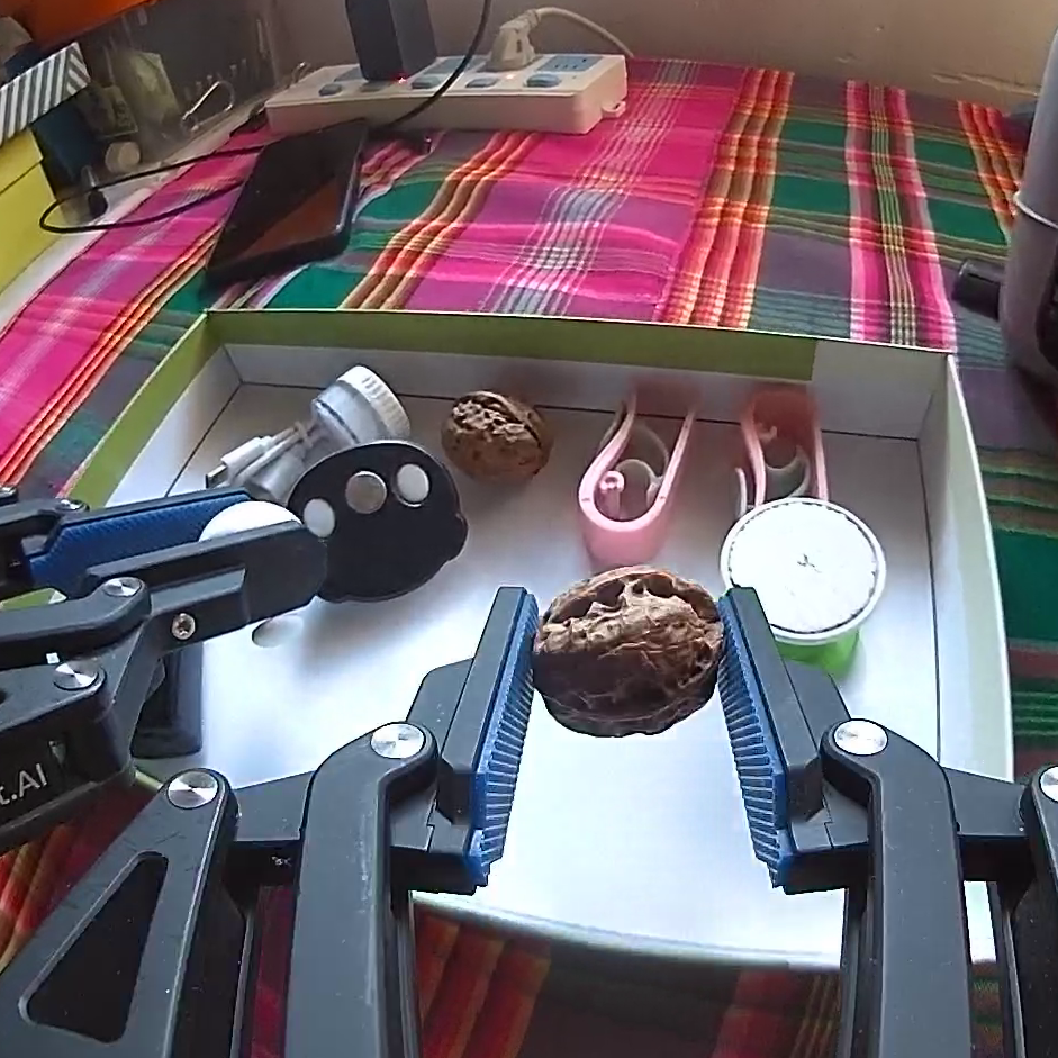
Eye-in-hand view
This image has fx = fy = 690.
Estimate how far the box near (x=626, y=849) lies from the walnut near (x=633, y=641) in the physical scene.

6.2 cm.

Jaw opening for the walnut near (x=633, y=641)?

2.9 cm.

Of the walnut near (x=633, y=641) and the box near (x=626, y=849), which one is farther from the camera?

The box.

